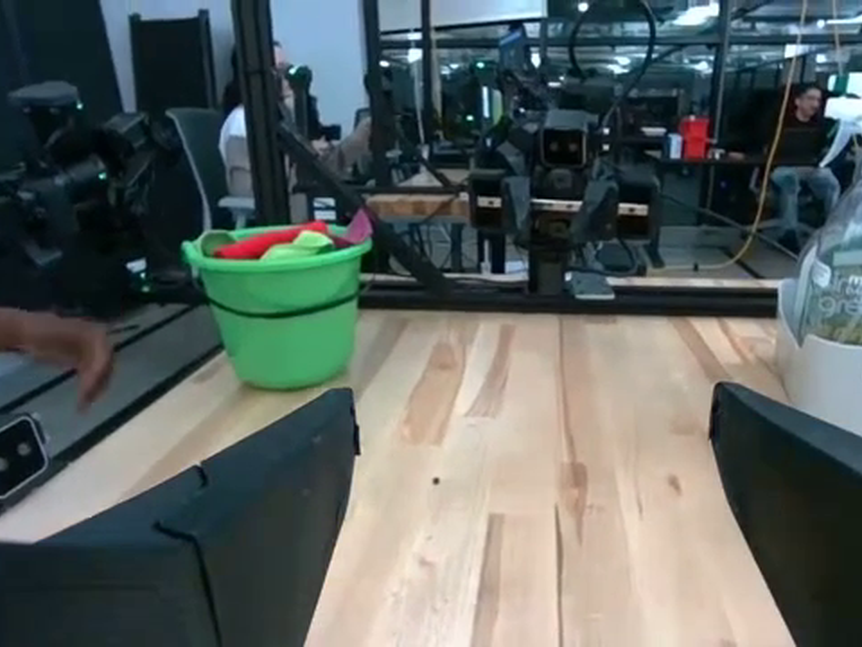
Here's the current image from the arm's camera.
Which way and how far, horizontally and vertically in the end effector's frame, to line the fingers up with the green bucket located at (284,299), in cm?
left: 19 cm, down: 10 cm
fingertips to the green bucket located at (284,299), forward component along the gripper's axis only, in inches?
15 in
